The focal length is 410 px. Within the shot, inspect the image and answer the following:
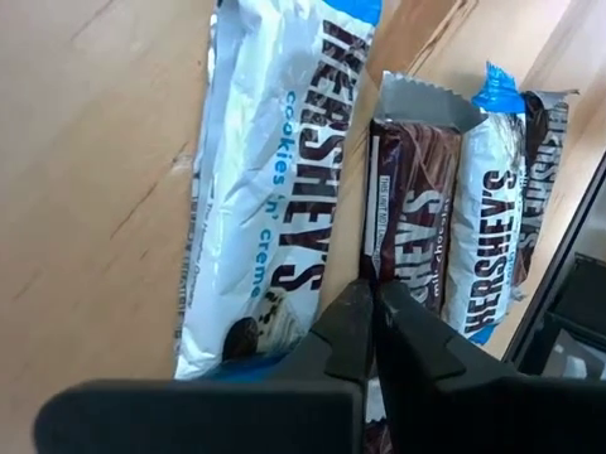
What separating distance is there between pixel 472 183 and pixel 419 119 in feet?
0.104

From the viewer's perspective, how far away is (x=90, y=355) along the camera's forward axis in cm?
7.0

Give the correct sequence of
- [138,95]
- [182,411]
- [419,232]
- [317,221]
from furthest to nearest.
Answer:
[419,232]
[317,221]
[138,95]
[182,411]

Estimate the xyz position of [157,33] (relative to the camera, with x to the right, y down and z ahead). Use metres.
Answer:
(-0.022, -0.030, 0.064)

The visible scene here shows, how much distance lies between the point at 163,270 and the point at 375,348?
4.9cm

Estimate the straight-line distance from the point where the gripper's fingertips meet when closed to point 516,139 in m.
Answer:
0.075

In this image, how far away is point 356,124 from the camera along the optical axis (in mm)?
99

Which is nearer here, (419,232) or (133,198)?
(133,198)

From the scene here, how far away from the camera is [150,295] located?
73mm

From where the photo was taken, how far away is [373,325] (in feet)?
0.291

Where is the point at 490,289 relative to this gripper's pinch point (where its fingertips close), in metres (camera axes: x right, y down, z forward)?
(0.046, 0.002, 0.028)

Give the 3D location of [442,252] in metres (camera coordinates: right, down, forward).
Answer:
(0.044, 0.008, 0.127)

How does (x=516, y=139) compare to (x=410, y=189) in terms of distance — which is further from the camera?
(x=516, y=139)

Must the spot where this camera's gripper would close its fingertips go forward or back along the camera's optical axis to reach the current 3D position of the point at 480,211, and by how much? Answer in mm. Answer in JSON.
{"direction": "forward", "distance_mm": 21}

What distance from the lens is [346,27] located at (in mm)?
82

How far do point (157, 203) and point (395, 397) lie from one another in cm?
5.7

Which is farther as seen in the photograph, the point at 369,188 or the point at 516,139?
the point at 516,139

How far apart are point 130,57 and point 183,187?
2.1 cm

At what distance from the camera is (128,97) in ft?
0.210

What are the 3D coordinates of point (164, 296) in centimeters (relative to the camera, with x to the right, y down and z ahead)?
(-2.5, 1.3, 7.5)

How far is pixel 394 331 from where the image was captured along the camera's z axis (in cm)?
7.7

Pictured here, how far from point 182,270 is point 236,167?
0.84 inches

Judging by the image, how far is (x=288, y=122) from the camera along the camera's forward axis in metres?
0.080

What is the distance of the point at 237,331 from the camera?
8.5cm

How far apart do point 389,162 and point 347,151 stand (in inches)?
0.43

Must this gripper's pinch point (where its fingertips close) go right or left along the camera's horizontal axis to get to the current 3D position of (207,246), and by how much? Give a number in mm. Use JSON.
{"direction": "left", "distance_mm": 36}

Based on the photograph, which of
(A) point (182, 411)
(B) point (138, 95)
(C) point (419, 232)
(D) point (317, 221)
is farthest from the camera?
(C) point (419, 232)
